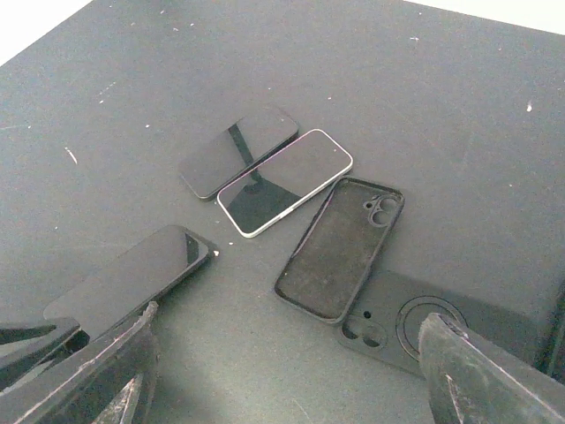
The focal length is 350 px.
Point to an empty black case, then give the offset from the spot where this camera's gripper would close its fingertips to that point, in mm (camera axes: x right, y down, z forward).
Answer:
[341, 247], offset (58, 1, 244)

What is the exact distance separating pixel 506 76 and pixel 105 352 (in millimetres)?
500

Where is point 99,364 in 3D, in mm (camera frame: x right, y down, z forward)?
(-36, 30, 68)

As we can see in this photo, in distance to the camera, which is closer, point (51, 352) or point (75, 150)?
point (51, 352)

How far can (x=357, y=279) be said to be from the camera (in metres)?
0.32

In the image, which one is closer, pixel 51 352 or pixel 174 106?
pixel 51 352

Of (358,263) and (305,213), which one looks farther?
(305,213)

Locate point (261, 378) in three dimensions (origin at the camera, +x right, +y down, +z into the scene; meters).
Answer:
(-0.015, 0.141, 0.294)

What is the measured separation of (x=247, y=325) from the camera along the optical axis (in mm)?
318

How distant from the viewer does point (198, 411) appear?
289 mm

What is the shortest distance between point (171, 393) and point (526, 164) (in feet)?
1.34

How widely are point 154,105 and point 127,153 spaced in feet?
0.28

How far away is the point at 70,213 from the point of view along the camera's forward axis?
1.379ft

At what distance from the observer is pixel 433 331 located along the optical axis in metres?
0.09

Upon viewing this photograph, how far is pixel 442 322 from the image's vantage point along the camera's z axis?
0.09 metres

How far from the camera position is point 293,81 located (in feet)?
1.54

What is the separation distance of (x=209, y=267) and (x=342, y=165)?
0.18m

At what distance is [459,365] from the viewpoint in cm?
7.6
